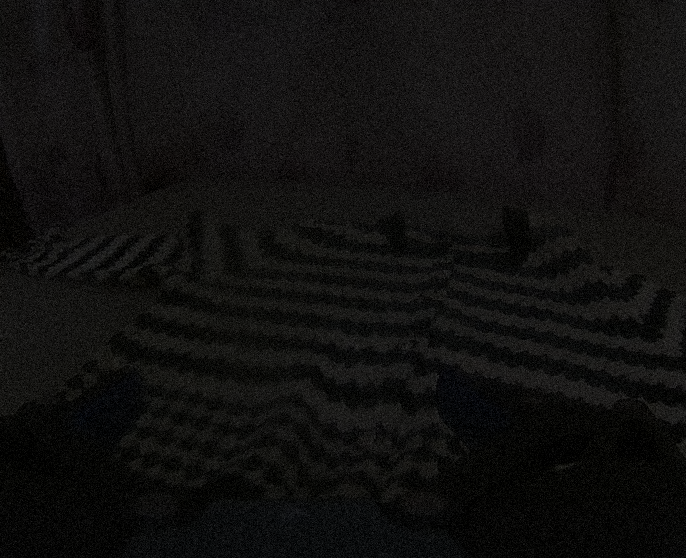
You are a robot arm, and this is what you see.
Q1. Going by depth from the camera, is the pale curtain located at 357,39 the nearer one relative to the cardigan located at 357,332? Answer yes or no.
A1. no

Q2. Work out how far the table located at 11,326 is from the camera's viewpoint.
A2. about 36.1 centimetres

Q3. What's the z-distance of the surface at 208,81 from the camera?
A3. about 74.0 centimetres

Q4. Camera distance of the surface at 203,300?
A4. about 39.2 centimetres

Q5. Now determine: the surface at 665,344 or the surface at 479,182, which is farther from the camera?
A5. the surface at 479,182

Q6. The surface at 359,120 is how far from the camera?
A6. about 67.0 centimetres

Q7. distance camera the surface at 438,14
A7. about 55.3 centimetres

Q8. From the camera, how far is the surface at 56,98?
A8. about 88.2 centimetres

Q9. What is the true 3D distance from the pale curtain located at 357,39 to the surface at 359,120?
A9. about 13.0 centimetres

